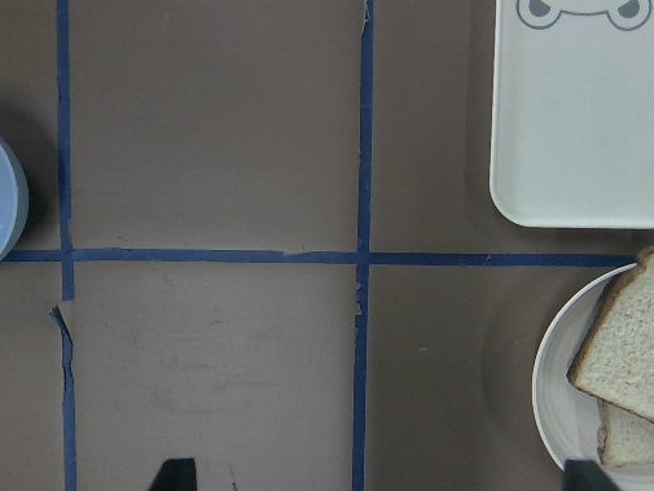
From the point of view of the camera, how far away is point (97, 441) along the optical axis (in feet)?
1.625

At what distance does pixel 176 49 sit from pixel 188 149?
0.257 ft

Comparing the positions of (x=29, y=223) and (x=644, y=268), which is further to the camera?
(x=29, y=223)

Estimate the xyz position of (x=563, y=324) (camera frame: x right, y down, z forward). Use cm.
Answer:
(18.8, 6.3, 47.5)

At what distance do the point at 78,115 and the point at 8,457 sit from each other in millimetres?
289

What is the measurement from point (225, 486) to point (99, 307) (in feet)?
0.595

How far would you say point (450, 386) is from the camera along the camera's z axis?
1.604ft

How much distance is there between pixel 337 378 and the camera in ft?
1.606

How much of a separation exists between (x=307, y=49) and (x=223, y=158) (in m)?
0.108

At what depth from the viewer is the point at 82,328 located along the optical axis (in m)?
0.491

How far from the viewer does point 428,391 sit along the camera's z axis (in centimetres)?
48.9

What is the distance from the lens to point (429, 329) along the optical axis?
487 mm

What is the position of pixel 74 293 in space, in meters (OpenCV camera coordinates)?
(-0.206, 0.039, 0.490)

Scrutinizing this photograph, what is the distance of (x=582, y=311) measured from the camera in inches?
18.84

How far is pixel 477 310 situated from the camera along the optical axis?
486 millimetres

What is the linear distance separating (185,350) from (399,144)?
240mm

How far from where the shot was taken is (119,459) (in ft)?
1.627

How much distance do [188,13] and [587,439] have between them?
1.534 feet

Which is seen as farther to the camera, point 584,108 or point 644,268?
point 584,108

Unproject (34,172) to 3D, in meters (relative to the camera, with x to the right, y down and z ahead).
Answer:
(-0.236, -0.058, 0.485)
